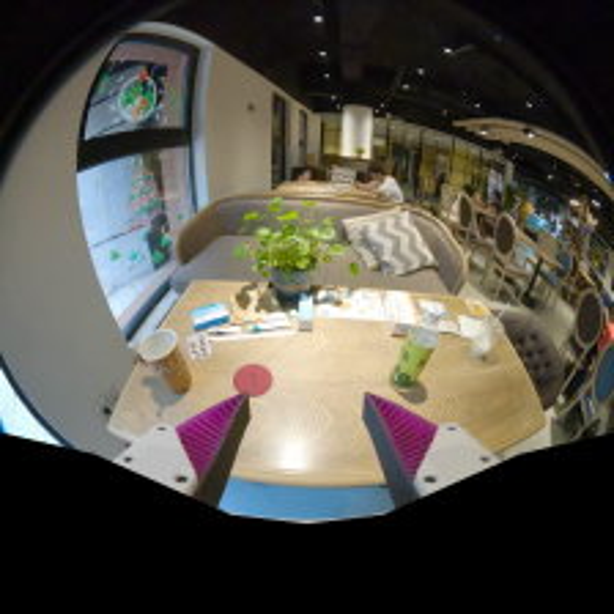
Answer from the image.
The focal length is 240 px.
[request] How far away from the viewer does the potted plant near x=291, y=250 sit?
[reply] 63.5 cm
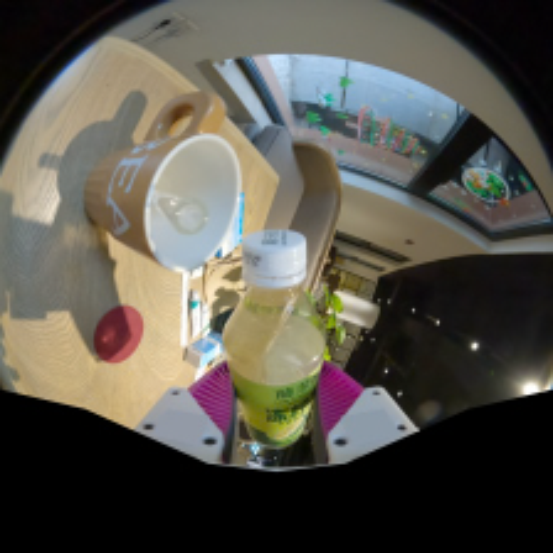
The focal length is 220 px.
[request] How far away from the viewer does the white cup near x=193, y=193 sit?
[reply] 15.9 cm
